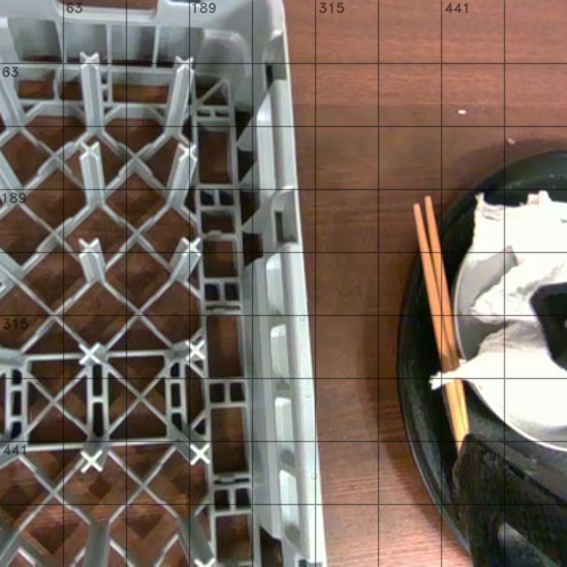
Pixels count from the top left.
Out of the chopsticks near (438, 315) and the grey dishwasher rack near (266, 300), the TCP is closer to the grey dishwasher rack.
